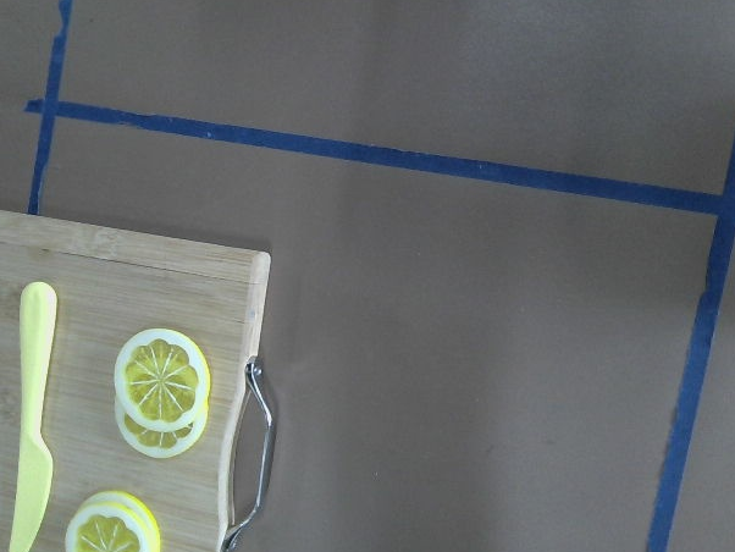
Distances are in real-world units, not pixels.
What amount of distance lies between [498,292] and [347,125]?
0.416ft

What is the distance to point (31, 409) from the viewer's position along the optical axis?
13.50 inches

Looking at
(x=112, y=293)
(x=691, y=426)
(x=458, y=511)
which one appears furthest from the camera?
(x=112, y=293)

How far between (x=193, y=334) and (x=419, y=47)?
0.206 m

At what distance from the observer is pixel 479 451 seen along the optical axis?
31.1cm

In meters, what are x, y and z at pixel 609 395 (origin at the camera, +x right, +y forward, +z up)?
(0.127, 0.296, -0.063)

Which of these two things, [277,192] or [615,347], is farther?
[277,192]

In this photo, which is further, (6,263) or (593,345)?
(6,263)

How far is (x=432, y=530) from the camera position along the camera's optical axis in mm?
317

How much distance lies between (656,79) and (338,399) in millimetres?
241

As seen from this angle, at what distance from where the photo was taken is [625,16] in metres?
0.290

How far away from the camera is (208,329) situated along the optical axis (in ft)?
1.063

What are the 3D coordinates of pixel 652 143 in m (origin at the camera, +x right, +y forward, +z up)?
(0.146, 0.288, 0.068)

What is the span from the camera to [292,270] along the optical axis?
1.082 ft

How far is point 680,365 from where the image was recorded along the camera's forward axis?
0.288 metres

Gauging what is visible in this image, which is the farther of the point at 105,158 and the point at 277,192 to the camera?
the point at 105,158

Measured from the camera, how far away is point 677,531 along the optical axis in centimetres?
29.0

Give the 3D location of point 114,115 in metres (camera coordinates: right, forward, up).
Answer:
(-0.157, 0.351, 0.100)

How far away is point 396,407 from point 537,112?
179 mm

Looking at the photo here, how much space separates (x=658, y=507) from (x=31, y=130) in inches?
17.00

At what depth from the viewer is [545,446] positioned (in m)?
0.303

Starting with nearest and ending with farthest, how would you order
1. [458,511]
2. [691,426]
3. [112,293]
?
[691,426]
[458,511]
[112,293]

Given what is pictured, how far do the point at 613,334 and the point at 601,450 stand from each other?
0.062 meters
